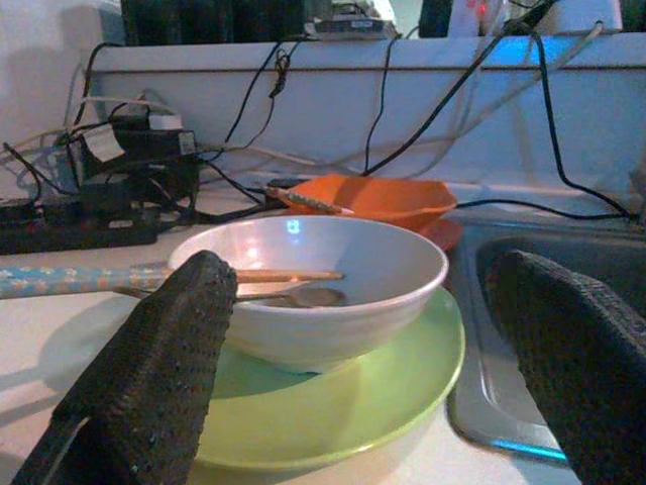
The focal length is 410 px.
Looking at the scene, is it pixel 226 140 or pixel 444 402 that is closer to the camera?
pixel 444 402

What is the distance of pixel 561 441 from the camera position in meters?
0.073

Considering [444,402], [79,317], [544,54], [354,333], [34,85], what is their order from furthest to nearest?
[34,85] > [544,54] > [79,317] > [444,402] > [354,333]

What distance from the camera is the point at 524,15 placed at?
517 mm

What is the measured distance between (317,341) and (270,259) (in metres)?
0.128

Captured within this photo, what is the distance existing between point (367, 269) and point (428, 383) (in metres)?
0.093

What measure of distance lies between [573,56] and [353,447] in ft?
1.793

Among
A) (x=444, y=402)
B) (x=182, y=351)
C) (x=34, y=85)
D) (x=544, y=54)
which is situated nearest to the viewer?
(x=182, y=351)

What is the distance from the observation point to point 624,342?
0.062m

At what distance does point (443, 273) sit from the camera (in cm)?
20.8

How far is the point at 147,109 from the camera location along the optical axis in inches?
27.91

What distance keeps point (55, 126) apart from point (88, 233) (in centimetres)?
34.6

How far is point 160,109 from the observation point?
707mm

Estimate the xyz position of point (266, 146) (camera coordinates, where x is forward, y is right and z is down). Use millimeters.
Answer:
(670, -98, -159)

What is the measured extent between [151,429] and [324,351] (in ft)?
0.443

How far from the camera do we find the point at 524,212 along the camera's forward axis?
0.590 meters

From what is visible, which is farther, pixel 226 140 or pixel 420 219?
pixel 226 140

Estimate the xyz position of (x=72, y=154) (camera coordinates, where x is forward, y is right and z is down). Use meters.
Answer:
(0.653, -0.411, -0.144)

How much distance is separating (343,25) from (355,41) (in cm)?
3.5

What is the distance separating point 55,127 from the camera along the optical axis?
67.9cm

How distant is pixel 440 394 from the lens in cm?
20.9

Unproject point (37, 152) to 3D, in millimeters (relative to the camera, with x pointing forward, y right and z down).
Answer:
(642, -460, -145)

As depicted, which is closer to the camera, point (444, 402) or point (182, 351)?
point (182, 351)
